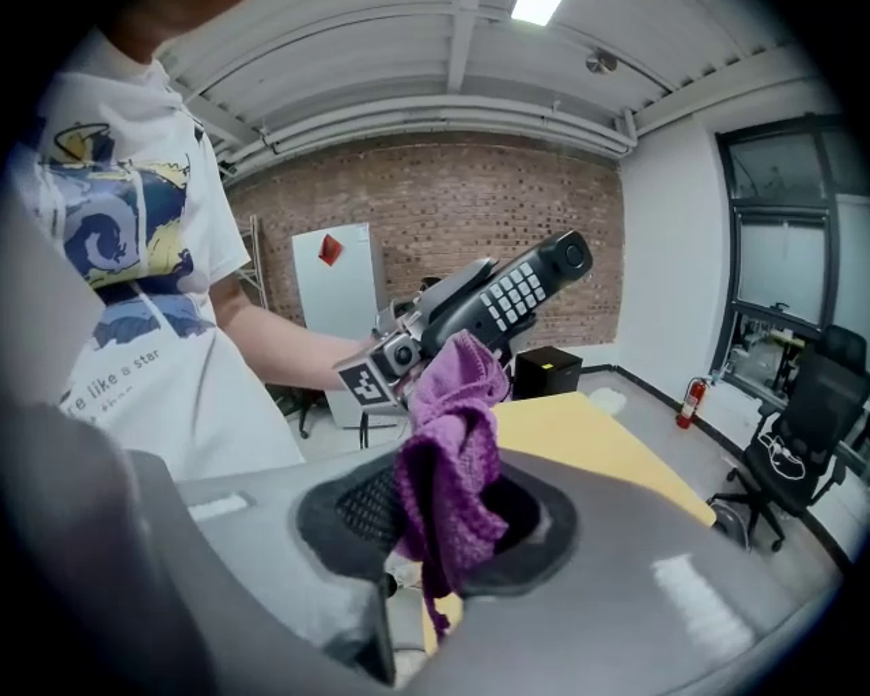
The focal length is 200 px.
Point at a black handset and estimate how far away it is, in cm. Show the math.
Position in the image: (518, 288)
Edges: (489, 277), (524, 321)
Apparent size = sqrt((524 - 489)**2 + (321 - 277)**2) = 56 px
Physical size ~ 5.0 cm
Depth = focal length * physical size / apparent size = 200 * 5.0 / 56 = 17.9 cm
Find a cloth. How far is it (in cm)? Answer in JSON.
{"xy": [449, 460], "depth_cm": 6.5}
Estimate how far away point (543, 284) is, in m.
0.173
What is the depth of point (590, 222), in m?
1.691
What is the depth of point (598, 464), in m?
0.394
